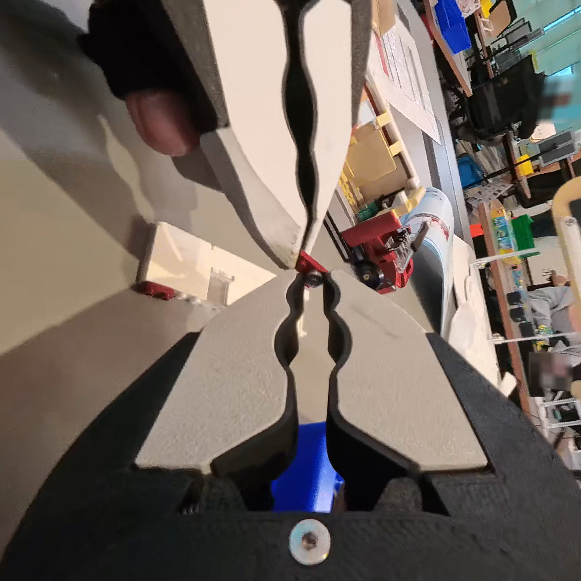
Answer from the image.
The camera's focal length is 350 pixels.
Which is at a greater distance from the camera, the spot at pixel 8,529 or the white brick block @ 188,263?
I think the white brick block @ 188,263.
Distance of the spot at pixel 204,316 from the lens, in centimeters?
Around 19.3 centimeters.
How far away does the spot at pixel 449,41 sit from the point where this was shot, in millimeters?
I'd say 2125 millimeters.
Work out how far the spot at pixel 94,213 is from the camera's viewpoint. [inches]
Somewhere near 6.5 inches.
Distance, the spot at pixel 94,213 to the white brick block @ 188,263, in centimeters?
Around 4.5 centimeters, point to point.
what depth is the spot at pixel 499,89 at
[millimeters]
3411 millimeters, roughly.
